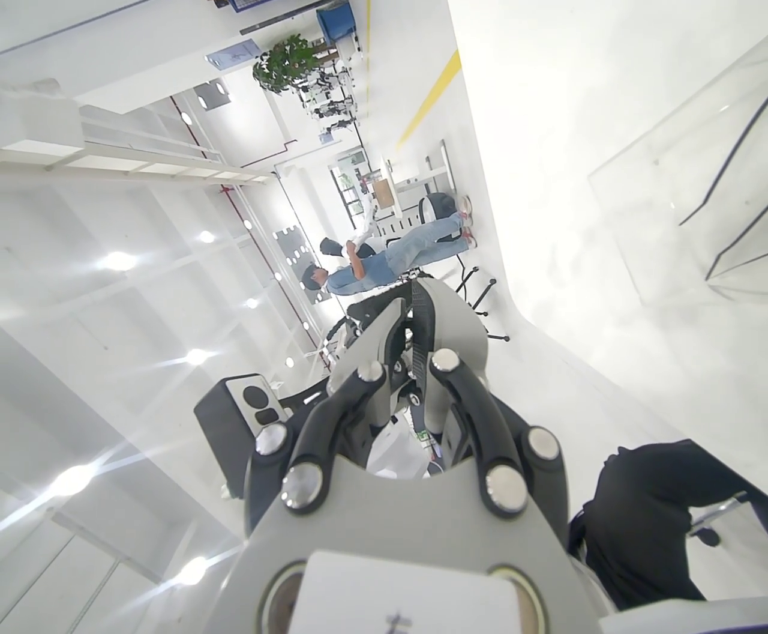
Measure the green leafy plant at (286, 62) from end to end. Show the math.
Real span ≈ 107.3 cm
Edge pixels: (258, 83), (311, 46)
Apparent span = √((311 - 258)² + (83 - 46)²) = 65 px
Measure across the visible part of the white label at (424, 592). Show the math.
Real span ≈ 3.5 cm
Edge pixels: (299, 592), (515, 592)
Apparent span = 515 - 299 = 216 px
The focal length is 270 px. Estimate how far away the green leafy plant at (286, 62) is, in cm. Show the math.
Depth = focal length × real span / apparent span = 270 × 107.3 / 65 = 445.7 cm
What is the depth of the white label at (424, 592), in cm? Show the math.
Depth = focal length × real span / apparent span = 270 × 3.5 / 216 = 4.4 cm
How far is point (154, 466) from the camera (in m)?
3.330
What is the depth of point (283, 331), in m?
6.068
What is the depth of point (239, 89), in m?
5.334
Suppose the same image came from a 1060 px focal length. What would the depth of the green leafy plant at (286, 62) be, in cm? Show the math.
Depth = focal length × real span / apparent span = 1060 × 107.3 / 65 = 1749.8 cm
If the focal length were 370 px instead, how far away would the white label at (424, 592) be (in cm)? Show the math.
Depth = focal length × real span / apparent span = 370 × 3.5 / 216 = 6.0 cm
